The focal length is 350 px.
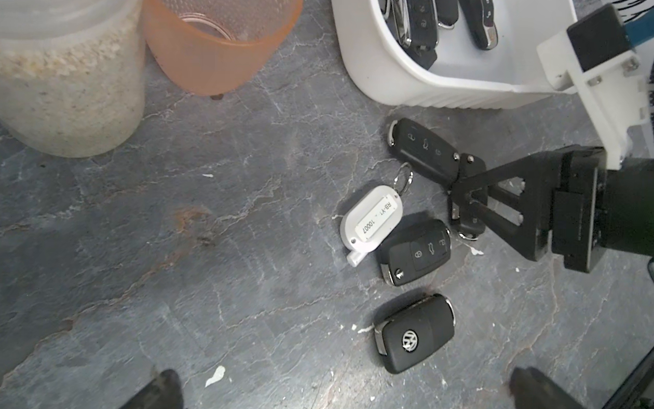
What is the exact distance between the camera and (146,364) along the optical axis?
18.6 cm

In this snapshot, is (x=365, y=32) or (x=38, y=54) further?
(x=365, y=32)

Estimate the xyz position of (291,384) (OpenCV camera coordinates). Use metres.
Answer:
(-0.021, 0.101, 0.216)

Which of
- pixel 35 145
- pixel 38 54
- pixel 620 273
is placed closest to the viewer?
pixel 38 54

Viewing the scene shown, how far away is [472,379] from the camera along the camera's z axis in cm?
27.8

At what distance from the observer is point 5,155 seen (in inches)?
6.78

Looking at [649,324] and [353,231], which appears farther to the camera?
[649,324]

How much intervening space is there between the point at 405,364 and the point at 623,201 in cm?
16.3

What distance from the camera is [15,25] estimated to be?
84mm

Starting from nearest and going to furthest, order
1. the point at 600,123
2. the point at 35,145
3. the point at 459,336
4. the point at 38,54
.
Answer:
1. the point at 38,54
2. the point at 35,145
3. the point at 600,123
4. the point at 459,336

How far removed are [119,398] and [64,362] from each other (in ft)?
0.099

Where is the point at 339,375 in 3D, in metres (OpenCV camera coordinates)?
(0.009, 0.102, 0.230)

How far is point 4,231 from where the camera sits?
16.9 cm

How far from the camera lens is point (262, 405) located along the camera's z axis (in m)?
0.207

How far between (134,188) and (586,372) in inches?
16.88

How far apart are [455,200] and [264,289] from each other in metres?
0.163

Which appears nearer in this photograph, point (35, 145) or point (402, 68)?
point (35, 145)

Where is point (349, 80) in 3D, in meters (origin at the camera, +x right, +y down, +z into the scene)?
(0.018, -0.091, 0.267)

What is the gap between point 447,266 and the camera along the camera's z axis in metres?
0.283

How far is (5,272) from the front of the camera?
6.58 inches

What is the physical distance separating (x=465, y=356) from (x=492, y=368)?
0.106 ft

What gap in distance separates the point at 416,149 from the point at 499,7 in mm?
225

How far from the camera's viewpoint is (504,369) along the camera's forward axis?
0.969 feet
